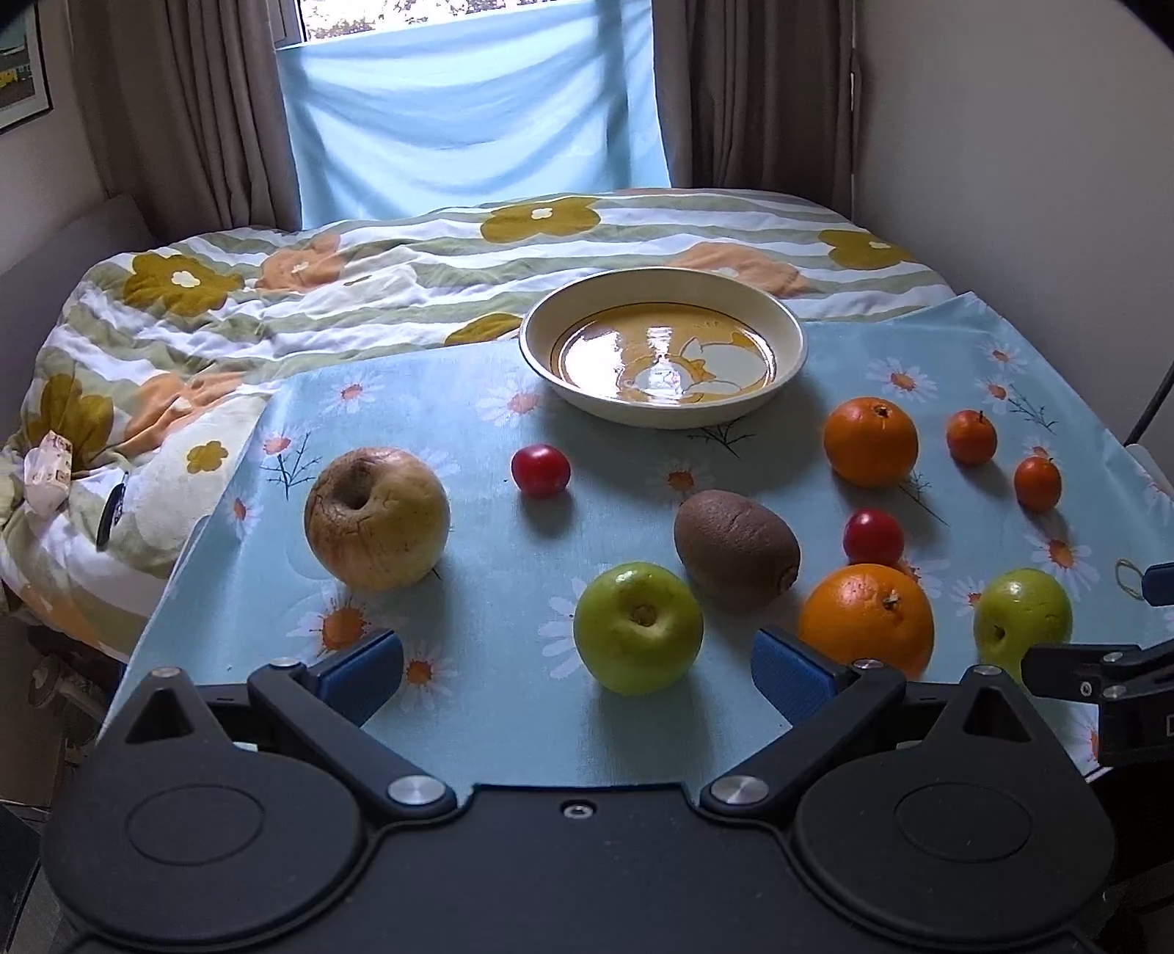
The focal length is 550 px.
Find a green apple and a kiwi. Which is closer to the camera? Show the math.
Green apple: at (636, 627), depth ≈ 19.6 cm
Kiwi: at (736, 539), depth ≈ 23.2 cm
Depths: 19.6 < 23.2
Answer: green apple
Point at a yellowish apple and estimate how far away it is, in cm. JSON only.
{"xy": [376, 517], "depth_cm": 22.8}
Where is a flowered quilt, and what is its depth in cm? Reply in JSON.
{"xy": [219, 293], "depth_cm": 96.4}
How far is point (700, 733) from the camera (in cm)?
20.7
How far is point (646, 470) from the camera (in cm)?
31.2
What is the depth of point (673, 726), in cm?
21.0
